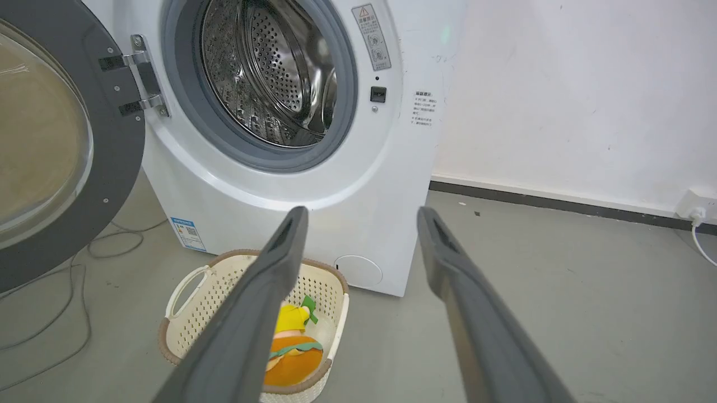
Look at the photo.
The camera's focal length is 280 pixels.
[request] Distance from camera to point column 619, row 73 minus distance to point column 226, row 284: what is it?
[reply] The camera's distance to point column 619, row 73 is greater than its distance to point column 226, row 284 by 0.100 m.
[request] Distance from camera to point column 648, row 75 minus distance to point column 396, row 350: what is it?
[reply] The camera's distance to point column 648, row 75 is greater than its distance to point column 396, row 350 by 0.103 m.
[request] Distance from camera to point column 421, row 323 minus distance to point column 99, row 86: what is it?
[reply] The camera's distance to point column 421, row 323 is greater than its distance to point column 99, row 86 by 0.224 m.
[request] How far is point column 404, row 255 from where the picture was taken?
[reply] The distance between the camera and point column 404, row 255 comes out to 0.564 m.
